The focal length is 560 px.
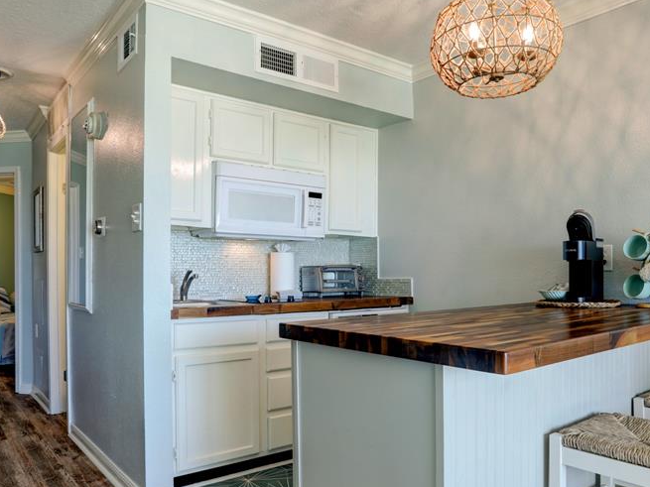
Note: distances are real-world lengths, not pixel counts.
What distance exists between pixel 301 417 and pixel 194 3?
1.98 metres

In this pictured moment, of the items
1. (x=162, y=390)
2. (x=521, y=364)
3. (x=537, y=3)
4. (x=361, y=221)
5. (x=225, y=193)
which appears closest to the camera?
(x=521, y=364)

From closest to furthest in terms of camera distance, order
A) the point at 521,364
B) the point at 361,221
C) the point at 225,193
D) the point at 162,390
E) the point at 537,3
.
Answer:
the point at 521,364
the point at 537,3
the point at 162,390
the point at 225,193
the point at 361,221

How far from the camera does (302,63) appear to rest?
10.2ft

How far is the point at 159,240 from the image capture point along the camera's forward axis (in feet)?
8.47

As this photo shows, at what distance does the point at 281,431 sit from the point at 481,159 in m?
1.89

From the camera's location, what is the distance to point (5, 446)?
3483 millimetres

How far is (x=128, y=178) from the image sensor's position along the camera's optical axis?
275 cm

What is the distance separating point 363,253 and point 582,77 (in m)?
1.82

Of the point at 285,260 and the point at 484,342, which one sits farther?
the point at 285,260

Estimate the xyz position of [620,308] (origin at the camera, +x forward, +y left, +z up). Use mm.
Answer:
(2162, -1178, -261)

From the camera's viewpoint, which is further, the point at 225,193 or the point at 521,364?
the point at 225,193

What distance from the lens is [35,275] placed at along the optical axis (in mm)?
4892

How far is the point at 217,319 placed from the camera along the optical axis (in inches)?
111

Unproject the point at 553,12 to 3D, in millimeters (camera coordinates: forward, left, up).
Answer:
(1858, -761, 768)

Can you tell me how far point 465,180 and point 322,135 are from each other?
3.23ft

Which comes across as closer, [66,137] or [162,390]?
[162,390]

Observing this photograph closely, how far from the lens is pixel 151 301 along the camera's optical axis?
2.54 meters

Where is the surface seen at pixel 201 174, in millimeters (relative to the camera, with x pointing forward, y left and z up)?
(3129, 670, 378)

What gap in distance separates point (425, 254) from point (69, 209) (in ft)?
7.45

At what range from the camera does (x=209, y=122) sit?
3162 mm

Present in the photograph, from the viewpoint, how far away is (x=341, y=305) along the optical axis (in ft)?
10.6

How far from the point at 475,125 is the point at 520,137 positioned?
0.32 metres
